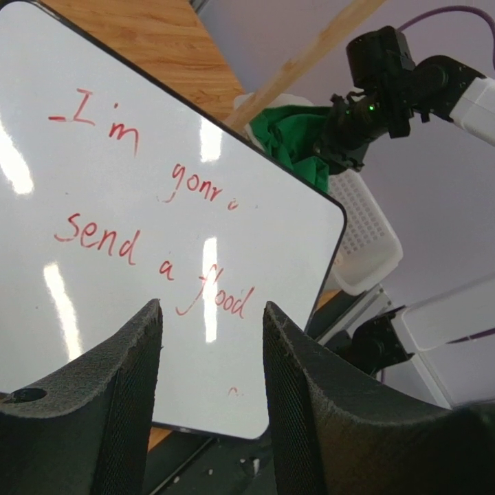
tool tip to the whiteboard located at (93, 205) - 25.4 cm.
